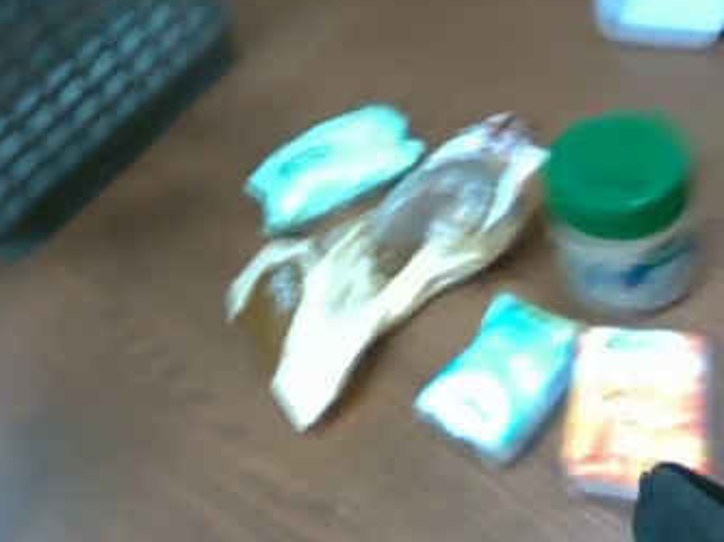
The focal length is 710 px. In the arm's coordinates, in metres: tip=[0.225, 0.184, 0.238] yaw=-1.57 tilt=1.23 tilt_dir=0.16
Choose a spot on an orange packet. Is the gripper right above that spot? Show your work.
Orange packet: at (642, 369)
Spot straight below the gripper: below the picture
Error right in the picture ≈ 0.069 m
Error up in the picture ≈ 0.137 m
Picture right, in the arm's axes = (cos(yaw), sin(yaw)) = (cos(-1.57), sin(-1.57)) = (0.001, -1.000)
Picture up, in the arm's axes = (-sin(yaw), cos(yaw)) = (1.000, 0.001)
Move = error right · picture right + error up · picture up = 0.069 · (0.001, -1.000) + 0.137 · (1.000, 0.001) = (0.137, -0.069) m
New position = tip + move = (0.225, 0.184) + (0.137, -0.069) = (0.362, 0.115) m
Distance to move = √(0.137² + (-0.069)²) = 0.153 m
Lined up (within 0.02 m)? 0.153 ≥ 0.02, so no
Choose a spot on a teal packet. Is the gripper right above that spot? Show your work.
Teal packet: at (488, 402)
Spot straight below the gripper: below the picture
Error right in the picture ≈ 0.000 m
Error up in the picture ≈ 0.137 m
Picture right, in the arm's axes = (cos(yaw), sin(yaw)) = (cos(-1.57), sin(-1.57)) = (0.001, -1.000)
Picture up, in the arm's axes = (-sin(yaw), cos(yaw)) = (1.000, 0.001)
Move = error right · picture right + error up · picture up = 0.000 · (0.001, -1.000) + 0.137 · (1.000, 0.001) = (0.137, 0.000) m
New position = tip + move = (0.225, 0.184) + (0.137, 0.000) = (0.362, 0.184) m
Distance to move = √(0.137² + 0.000²) = 0.137 m
Lined up (within 0.02 m)? 0.137 ≥ 0.02, so no
